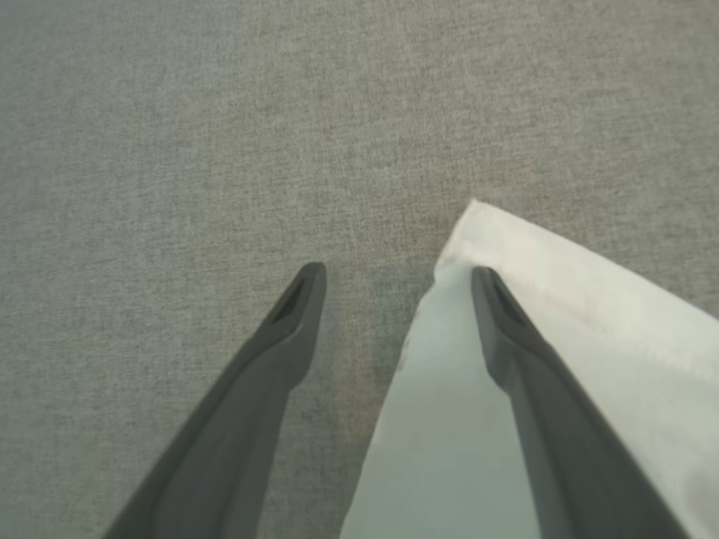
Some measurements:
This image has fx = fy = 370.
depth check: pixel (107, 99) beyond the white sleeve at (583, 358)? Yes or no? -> Yes
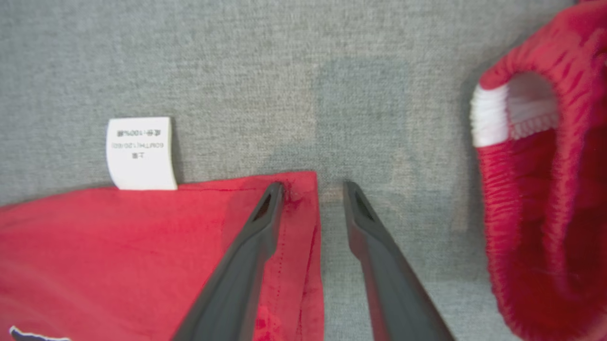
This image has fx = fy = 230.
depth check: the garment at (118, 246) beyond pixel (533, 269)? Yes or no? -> Yes
